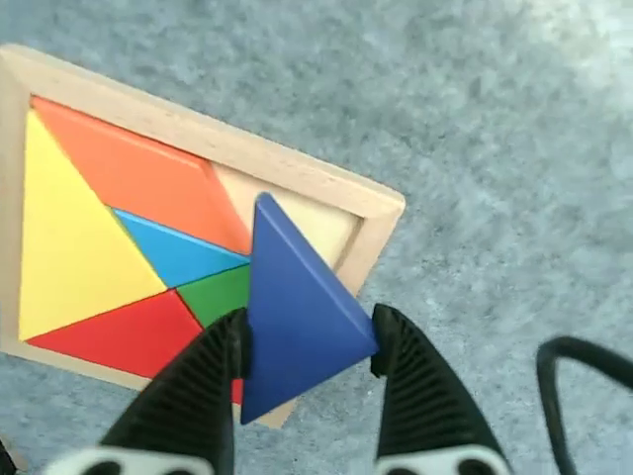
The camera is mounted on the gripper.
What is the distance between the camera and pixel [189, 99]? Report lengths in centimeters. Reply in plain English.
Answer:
The estimated depth of pixel [189, 99] from the camera is 13.2 cm.
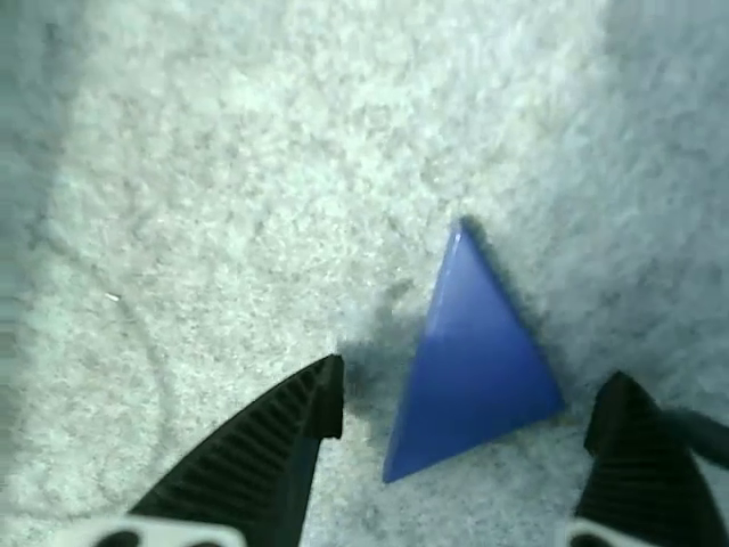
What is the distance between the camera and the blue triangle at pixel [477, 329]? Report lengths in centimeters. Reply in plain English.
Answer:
The estimated depth of the blue triangle at pixel [477, 329] from the camera is 11.0 cm.
